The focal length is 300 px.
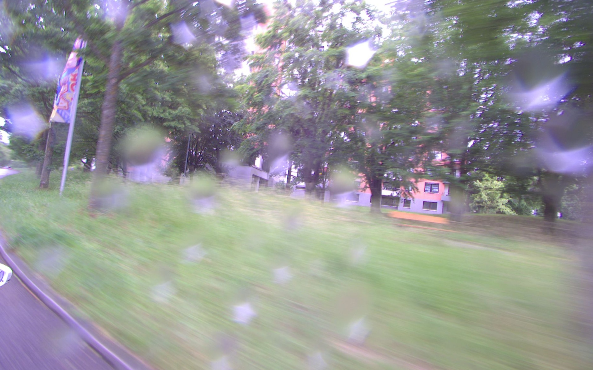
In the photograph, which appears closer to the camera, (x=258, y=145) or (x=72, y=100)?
(x=72, y=100)

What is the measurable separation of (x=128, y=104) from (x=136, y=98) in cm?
61

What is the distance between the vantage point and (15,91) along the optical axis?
1912cm

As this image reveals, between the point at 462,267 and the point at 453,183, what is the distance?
1436 cm

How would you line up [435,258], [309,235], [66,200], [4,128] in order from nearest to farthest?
[435,258], [309,235], [66,200], [4,128]

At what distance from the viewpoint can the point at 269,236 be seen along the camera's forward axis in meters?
5.59

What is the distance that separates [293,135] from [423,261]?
2611 cm

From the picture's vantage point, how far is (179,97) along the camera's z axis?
7675mm

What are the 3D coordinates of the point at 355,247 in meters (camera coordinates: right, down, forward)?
(0.92, 0.83, 4.83)

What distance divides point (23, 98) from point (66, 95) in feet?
41.8

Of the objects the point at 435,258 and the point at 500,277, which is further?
the point at 435,258

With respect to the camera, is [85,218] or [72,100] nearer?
[85,218]

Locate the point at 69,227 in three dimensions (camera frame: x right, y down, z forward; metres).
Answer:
(-4.81, 0.68, 6.43)

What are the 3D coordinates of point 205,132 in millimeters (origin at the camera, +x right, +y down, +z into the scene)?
(-8275, -5292, 27397)

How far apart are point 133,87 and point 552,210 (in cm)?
2396

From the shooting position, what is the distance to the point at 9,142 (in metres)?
58.8

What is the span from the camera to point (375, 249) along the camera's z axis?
524 centimetres

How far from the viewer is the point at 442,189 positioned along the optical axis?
48.2m

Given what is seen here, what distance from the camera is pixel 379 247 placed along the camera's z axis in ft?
15.9

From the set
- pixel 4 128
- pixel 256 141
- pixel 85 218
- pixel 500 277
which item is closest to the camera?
pixel 500 277

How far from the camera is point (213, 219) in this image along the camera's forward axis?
739 cm

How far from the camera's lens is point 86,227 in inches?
250

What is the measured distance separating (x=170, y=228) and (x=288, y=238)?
306 centimetres
